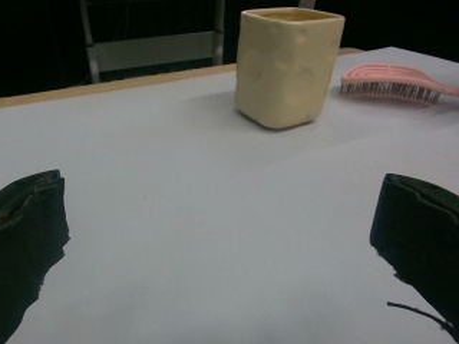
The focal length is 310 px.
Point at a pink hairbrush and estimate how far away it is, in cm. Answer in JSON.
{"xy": [373, 80], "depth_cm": 39.8}
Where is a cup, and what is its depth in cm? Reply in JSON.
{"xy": [289, 40], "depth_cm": 28.4}
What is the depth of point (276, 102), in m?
0.320
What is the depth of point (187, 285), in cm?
18.5
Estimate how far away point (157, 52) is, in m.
1.792
